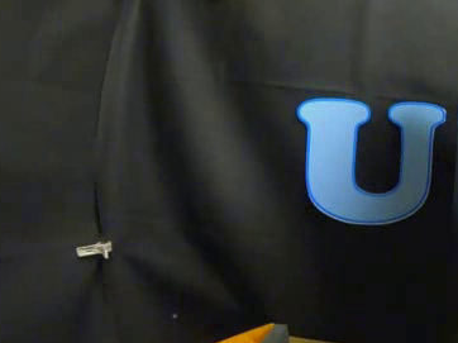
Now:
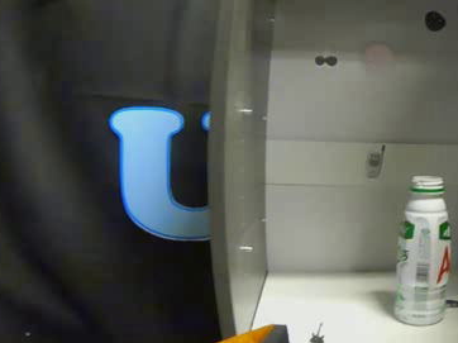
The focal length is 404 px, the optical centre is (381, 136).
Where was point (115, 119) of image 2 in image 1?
[303, 109]
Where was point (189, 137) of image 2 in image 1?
[376, 127]
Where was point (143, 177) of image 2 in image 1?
[328, 165]
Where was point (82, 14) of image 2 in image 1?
[260, 9]
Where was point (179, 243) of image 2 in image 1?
[359, 227]
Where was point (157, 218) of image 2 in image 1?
[340, 203]
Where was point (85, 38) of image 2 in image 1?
[266, 32]
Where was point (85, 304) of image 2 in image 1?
[248, 285]
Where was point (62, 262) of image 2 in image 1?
[231, 245]
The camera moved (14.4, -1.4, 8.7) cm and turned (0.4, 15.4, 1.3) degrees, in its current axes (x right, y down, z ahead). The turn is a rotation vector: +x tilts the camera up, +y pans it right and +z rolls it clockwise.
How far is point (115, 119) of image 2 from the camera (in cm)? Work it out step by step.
In image 1: (303, 109)
Lens distortion: too large to triangulate
Depth by eye ~ 68.3 cm
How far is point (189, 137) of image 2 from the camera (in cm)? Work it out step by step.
In image 1: (376, 127)
Lens distortion: too large to triangulate
Depth by eye ~ 72.6 cm
